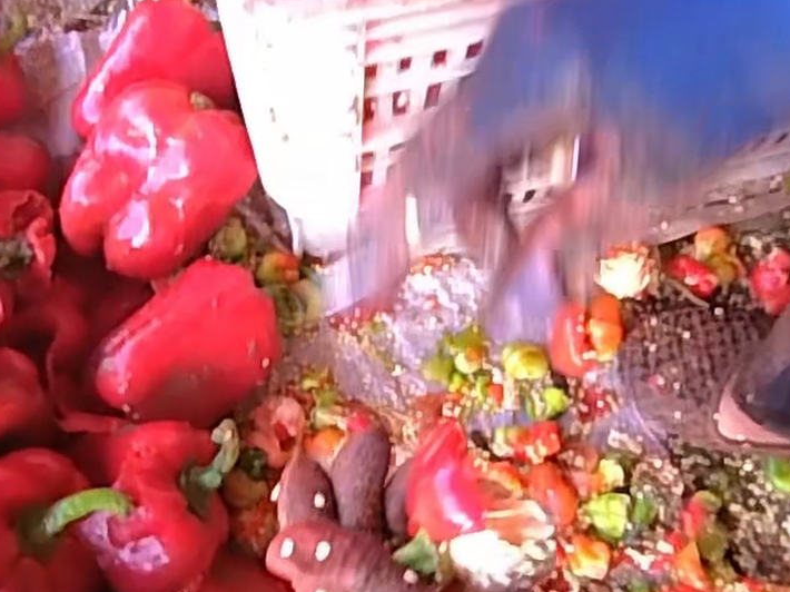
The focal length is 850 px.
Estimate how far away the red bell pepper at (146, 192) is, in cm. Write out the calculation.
Edge pixels: (205, 99), (109, 270)
Physical span ≈ 12.3 cm
Apparent span = sqrt((205 - 109)^2 + (270 - 99)^2) = 196 px
Depth = focal length * physical span / apparent span = 850 * 12.3 / 196 = 53.3 cm
